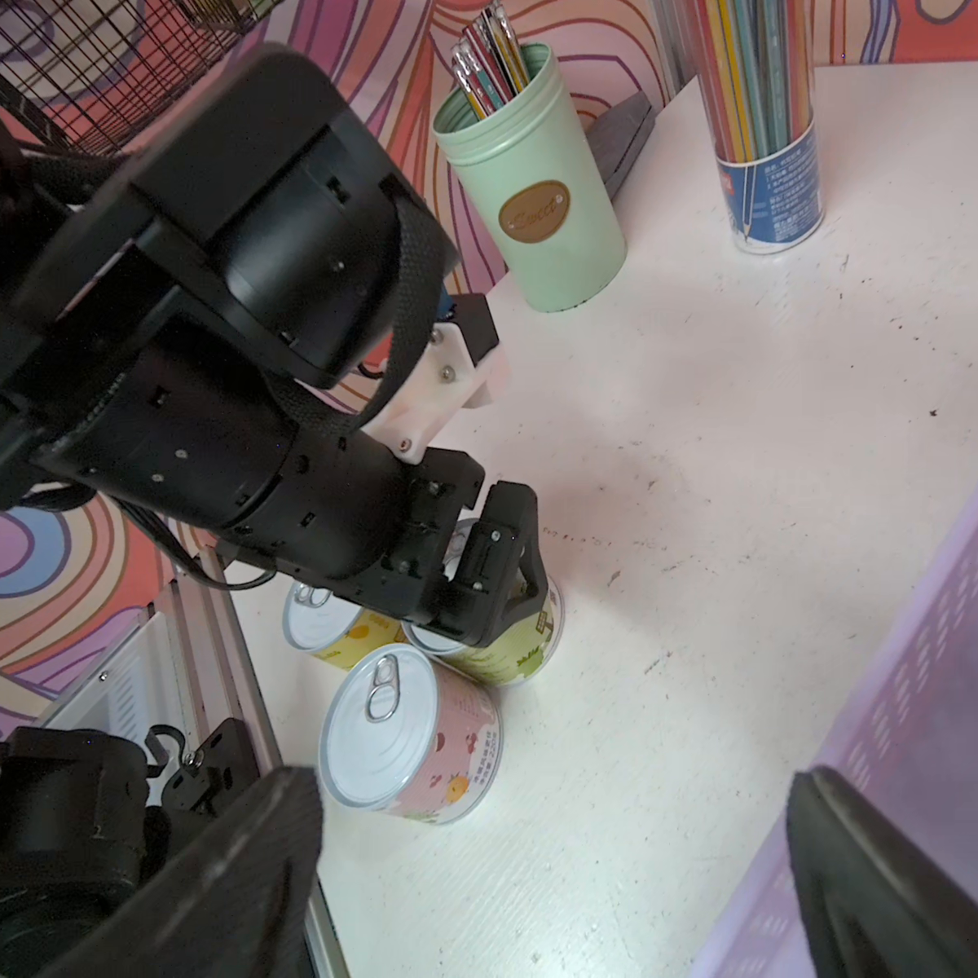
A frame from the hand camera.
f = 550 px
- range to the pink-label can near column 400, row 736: 10.6 inches
